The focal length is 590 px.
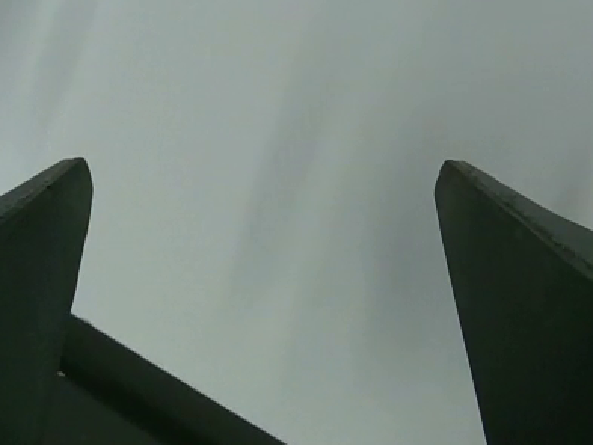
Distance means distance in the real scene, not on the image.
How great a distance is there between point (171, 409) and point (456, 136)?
21.0 centimetres

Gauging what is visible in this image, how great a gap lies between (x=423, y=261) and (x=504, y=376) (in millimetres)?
177

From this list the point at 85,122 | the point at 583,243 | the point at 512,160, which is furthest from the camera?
the point at 85,122

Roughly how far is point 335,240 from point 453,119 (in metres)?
0.085

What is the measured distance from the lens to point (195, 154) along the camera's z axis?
0.360 m

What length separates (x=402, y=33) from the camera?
321 millimetres

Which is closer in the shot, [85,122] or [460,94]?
[460,94]

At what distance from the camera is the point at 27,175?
16.57 inches

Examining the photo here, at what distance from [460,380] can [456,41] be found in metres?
0.168

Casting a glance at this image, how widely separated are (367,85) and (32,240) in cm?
24.4

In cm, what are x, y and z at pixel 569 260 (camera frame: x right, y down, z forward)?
(4.0, 0.6, 9.0)

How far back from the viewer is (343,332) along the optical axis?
0.295 m

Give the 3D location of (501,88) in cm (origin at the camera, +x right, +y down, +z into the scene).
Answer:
(10.0, -6.6, 29.0)

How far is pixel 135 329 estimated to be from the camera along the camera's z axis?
13.72 inches

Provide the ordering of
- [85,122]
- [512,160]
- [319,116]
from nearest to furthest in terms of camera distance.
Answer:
1. [512,160]
2. [319,116]
3. [85,122]

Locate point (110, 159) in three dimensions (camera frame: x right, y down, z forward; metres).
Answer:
(-0.125, -0.043, 0.389)

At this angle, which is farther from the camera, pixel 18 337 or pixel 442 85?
pixel 442 85

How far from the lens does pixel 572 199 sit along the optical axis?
266 millimetres

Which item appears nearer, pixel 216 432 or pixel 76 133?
pixel 216 432

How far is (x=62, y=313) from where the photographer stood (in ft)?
0.406

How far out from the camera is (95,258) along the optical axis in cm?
37.4

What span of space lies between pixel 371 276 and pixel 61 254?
0.195m

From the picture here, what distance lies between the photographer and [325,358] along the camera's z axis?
296mm
